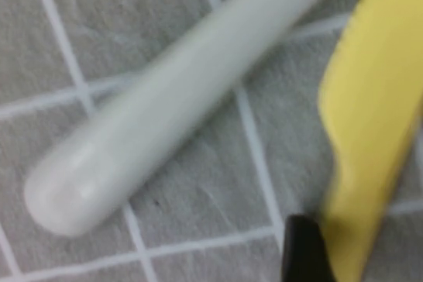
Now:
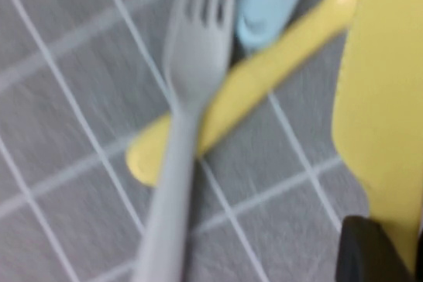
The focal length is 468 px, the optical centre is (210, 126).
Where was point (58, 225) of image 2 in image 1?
out of view
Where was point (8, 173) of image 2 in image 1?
out of view
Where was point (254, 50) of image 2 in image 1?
out of view
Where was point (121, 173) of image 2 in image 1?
out of view
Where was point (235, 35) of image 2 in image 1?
out of view
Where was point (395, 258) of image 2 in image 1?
on the gripper
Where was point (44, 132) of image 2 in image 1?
out of view
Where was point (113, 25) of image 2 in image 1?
out of view
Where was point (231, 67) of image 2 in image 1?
out of view
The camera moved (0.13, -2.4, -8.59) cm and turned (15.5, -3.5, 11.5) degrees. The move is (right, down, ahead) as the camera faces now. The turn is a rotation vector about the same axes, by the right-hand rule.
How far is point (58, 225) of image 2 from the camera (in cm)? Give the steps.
Match in image 1: out of view, so can't triangulate
Depth by eye ≈ 20.8 cm
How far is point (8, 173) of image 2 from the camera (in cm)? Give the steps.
Match in image 1: out of view, so can't triangulate
Depth by eye ≈ 20.7 cm
